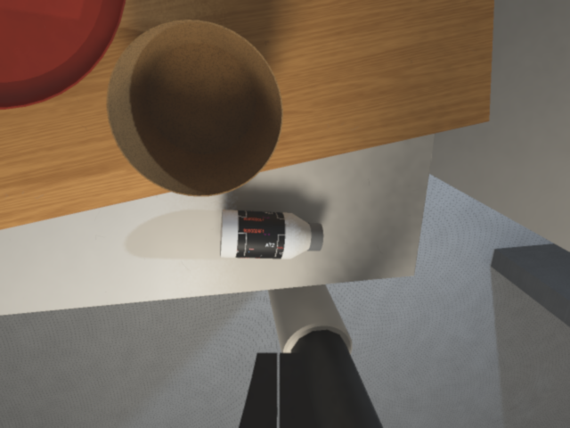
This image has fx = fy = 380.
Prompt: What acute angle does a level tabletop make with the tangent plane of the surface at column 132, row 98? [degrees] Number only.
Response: 82

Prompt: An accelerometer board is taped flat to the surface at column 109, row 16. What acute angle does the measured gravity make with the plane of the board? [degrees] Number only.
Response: 59

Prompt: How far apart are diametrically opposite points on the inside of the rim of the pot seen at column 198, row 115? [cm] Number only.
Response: 12.2

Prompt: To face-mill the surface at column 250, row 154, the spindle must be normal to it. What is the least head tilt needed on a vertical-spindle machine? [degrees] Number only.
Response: 83

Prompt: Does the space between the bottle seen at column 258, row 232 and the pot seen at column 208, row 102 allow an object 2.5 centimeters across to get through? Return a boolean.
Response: True

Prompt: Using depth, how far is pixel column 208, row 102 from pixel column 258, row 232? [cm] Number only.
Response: 13.2

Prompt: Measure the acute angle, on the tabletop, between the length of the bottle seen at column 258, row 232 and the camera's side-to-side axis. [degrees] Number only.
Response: 7

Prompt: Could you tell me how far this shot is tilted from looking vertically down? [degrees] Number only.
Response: 24

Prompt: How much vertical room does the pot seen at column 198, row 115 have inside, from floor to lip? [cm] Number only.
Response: 9.2

